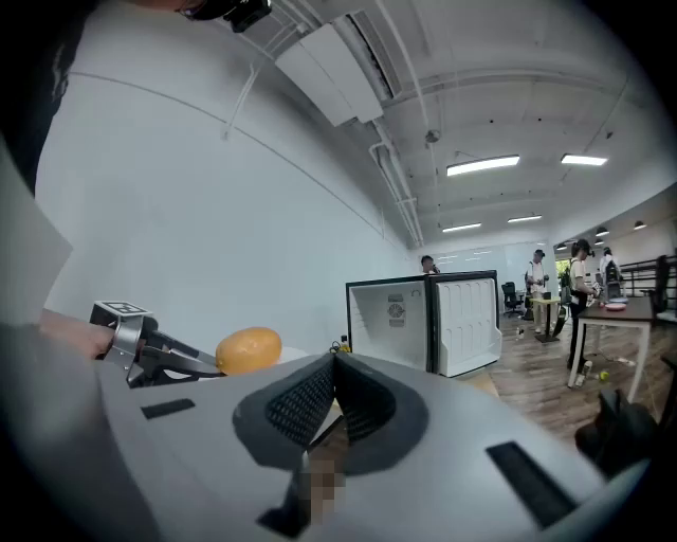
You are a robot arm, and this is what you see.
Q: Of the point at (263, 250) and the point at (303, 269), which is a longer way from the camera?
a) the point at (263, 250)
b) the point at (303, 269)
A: b
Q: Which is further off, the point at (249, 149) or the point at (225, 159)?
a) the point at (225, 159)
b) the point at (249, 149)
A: b
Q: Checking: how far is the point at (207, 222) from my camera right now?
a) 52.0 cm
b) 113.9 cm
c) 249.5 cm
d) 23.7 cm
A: a
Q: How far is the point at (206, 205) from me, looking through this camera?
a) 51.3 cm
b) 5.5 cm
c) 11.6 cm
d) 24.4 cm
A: a
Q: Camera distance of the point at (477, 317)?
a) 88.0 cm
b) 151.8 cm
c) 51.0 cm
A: c
